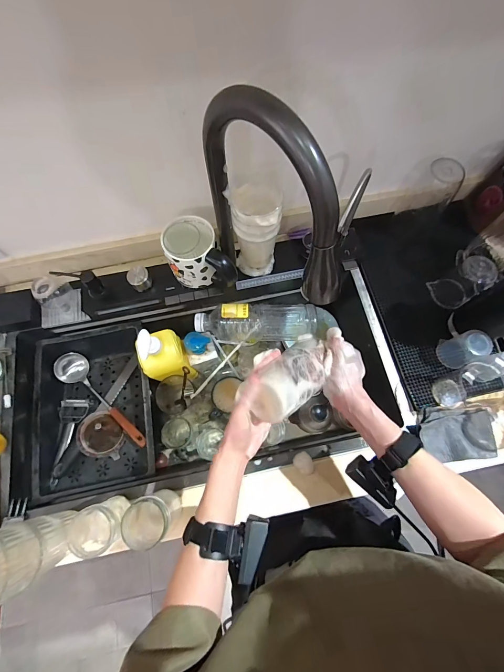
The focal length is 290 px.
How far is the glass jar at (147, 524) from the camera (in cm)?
45.7
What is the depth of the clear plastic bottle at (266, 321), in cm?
63.1
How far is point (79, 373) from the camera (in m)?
0.630
